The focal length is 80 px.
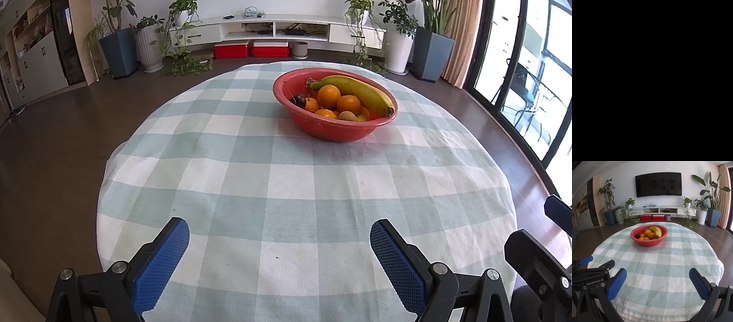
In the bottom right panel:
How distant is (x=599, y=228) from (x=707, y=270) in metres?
3.234

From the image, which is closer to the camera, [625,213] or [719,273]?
[719,273]

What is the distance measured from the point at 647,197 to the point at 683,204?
3.602ft

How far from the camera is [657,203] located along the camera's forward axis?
2.124 meters

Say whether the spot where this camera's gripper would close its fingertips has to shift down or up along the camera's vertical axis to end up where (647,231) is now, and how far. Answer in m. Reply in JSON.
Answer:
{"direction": "up", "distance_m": 0.100}

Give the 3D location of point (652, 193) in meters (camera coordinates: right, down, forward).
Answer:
(-0.015, -1.427, 1.918)

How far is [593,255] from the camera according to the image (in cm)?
33.8

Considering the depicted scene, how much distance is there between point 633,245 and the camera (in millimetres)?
393

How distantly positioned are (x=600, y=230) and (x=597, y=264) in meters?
2.465

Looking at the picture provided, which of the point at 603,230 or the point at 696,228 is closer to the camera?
the point at 696,228

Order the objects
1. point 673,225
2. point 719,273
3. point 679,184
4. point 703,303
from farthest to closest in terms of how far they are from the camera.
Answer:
1. point 679,184
2. point 673,225
3. point 719,273
4. point 703,303

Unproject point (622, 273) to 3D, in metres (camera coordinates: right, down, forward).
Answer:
(-0.041, 0.042, 0.090)

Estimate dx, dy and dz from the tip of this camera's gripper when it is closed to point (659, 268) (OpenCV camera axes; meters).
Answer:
(0.013, 0.049, 0.136)

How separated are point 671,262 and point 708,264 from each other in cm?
15.7

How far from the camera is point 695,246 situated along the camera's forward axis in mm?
347

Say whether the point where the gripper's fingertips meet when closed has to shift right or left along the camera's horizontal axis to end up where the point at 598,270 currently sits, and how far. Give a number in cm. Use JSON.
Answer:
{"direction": "left", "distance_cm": 11.0}

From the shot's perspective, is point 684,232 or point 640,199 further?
point 640,199

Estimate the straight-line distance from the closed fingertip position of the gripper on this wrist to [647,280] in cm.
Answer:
12.8

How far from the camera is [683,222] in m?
1.902

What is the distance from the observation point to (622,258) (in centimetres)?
31.7

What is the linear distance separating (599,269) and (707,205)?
230.8 centimetres

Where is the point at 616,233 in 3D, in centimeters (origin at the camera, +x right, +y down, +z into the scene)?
(-28.0, -6.4, 54.8)

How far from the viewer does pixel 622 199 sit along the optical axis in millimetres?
2158

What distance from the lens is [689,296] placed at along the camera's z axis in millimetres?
155

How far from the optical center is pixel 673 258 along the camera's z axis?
292 millimetres

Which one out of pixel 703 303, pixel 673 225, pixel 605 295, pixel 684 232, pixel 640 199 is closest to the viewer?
pixel 605 295

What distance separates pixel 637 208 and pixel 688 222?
150.7cm
